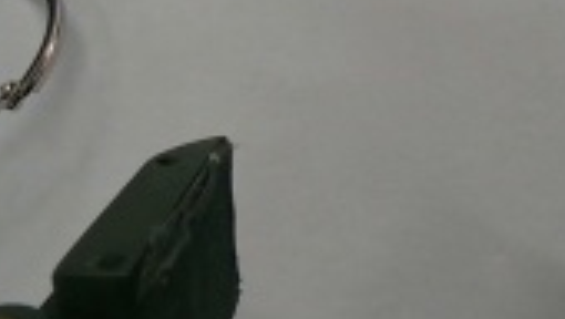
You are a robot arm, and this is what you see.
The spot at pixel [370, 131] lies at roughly 14.4 cm from the camera.
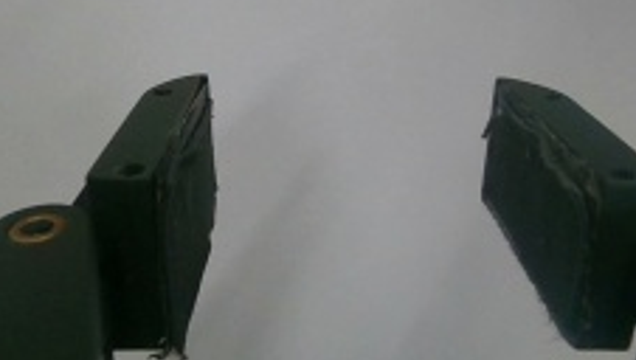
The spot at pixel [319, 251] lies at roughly 16.5 cm from the camera.
